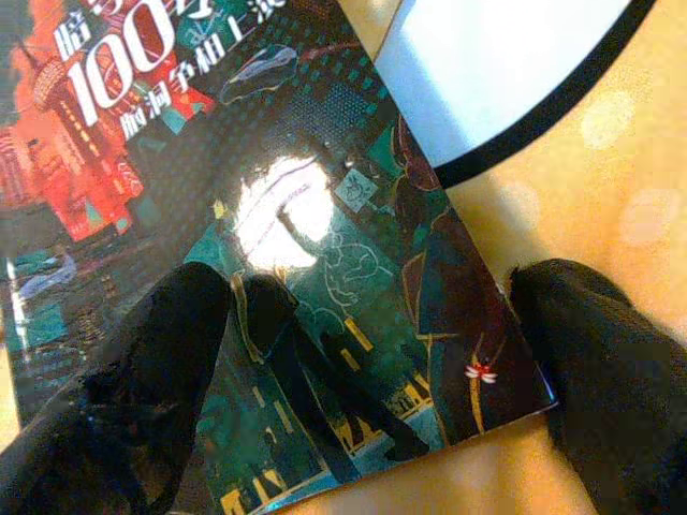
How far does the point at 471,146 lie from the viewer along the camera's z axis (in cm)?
10.5

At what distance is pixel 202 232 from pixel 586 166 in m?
0.092

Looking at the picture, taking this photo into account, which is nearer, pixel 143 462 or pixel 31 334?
pixel 143 462

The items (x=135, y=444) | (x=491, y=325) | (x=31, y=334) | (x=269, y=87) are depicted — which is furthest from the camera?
(x=31, y=334)

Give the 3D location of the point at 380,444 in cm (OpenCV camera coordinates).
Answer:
(0.8, 3.8, 8.7)

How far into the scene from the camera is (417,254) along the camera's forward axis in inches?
3.44

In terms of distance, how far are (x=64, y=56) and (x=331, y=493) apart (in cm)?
15.3

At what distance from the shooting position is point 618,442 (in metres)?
0.064

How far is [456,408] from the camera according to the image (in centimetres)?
8.1

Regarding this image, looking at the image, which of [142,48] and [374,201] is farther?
[142,48]

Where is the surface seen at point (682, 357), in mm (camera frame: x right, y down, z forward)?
(47, 14, 60)

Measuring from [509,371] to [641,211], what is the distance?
4.6 centimetres

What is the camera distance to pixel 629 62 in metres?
0.093

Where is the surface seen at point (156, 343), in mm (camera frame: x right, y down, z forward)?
(-30, 14, 69)

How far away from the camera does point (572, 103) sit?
97mm

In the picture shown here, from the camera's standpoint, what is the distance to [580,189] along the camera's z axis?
0.096 m

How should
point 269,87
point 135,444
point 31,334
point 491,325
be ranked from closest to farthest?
point 135,444
point 491,325
point 269,87
point 31,334

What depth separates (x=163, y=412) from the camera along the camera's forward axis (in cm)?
6.6

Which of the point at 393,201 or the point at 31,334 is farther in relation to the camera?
the point at 31,334

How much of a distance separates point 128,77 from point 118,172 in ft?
0.091

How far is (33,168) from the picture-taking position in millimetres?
139

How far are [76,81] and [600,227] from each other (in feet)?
0.499
